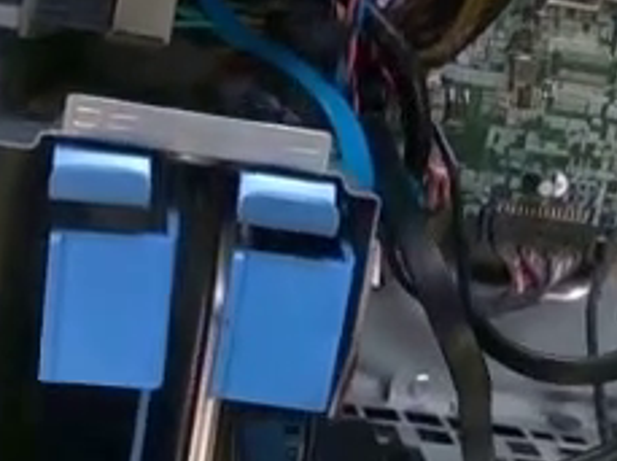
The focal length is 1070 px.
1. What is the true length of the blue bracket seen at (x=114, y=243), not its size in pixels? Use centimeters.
4.0 centimetres
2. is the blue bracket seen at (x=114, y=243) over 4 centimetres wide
no
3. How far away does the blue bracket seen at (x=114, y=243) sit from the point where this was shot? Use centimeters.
17.6 centimetres
